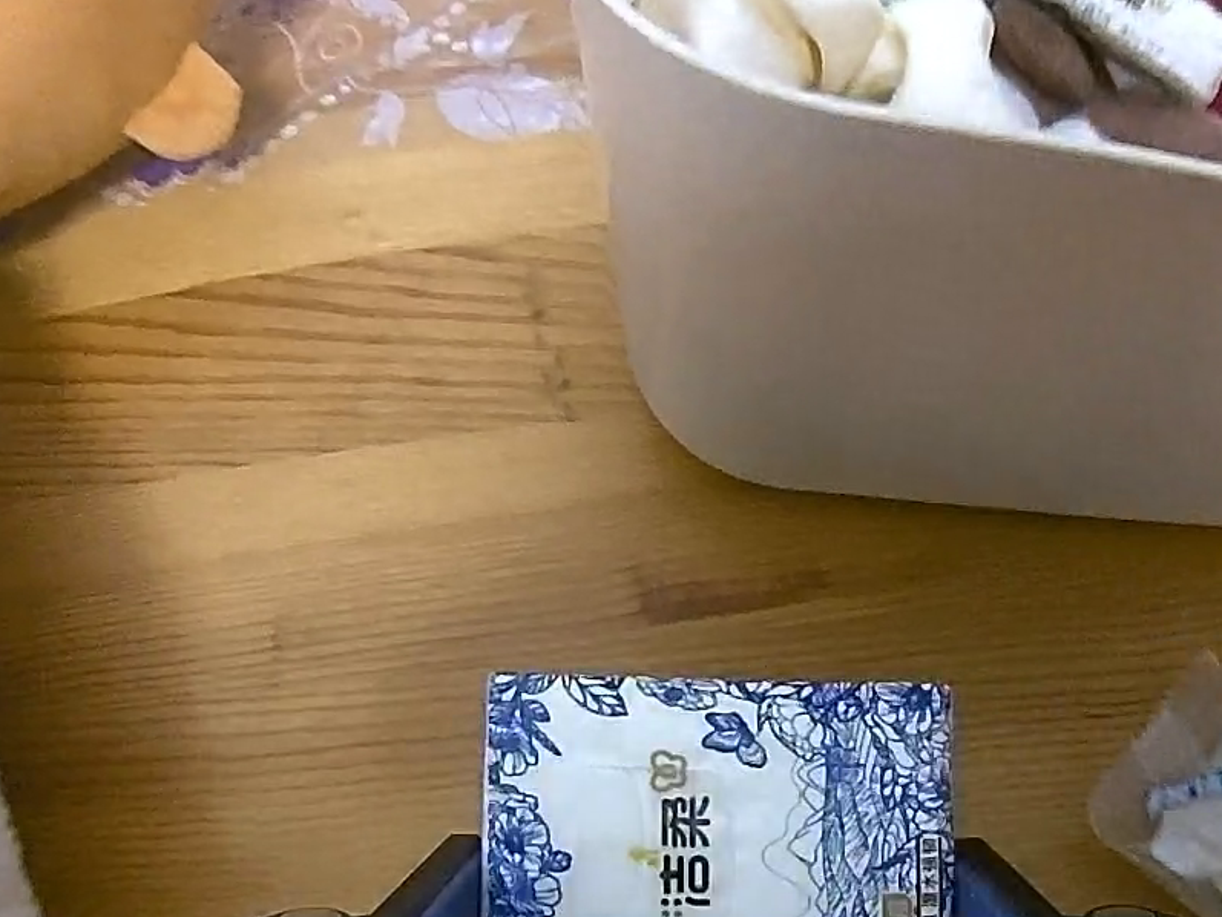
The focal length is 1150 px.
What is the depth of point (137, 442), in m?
0.206
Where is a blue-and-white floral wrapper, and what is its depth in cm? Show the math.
Location: (716, 845)
Edge pixels: (483, 846), (953, 850)
Apparent size = √((953 - 483)² + (850 - 846)²) = 470 px
True size ≈ 5.5 cm
Depth = focal length · true size / apparent size = 1150 · 5.5 / 470 = 13.5 cm
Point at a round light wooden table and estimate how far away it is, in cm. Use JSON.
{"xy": [295, 539], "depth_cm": 20.1}
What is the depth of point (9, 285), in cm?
21.7
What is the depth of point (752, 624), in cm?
19.8
